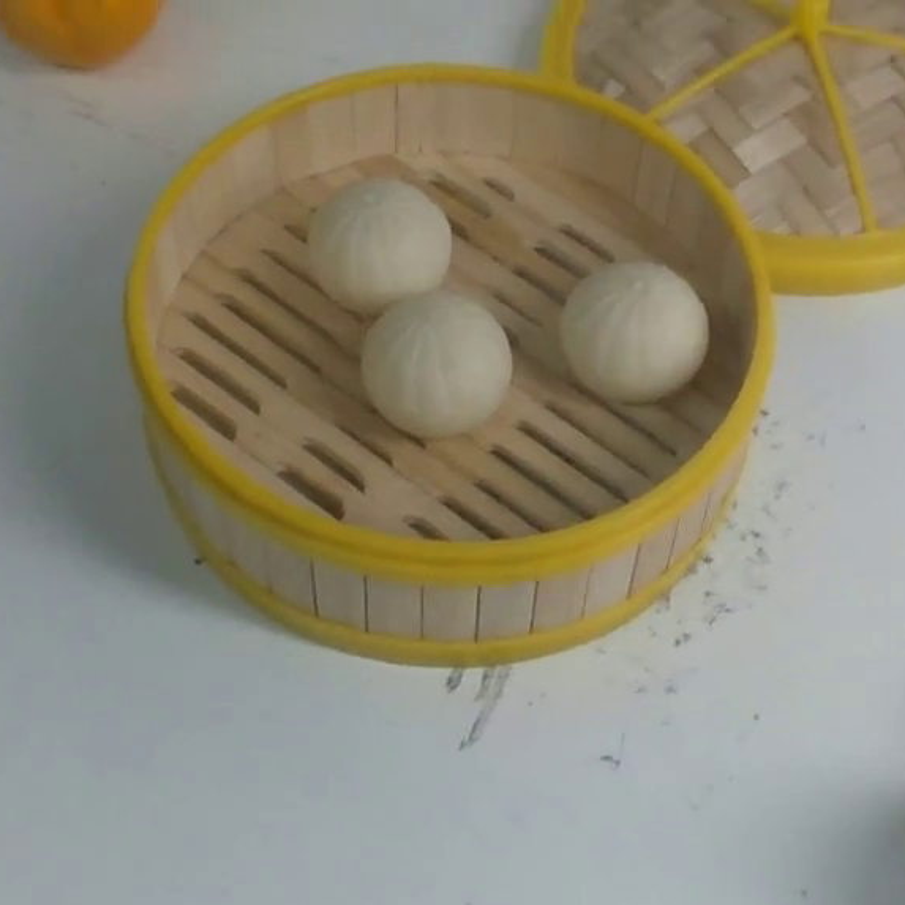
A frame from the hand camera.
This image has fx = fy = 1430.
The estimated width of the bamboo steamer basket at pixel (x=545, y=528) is 21.5 cm.
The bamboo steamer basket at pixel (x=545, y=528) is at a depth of 49.1 cm.
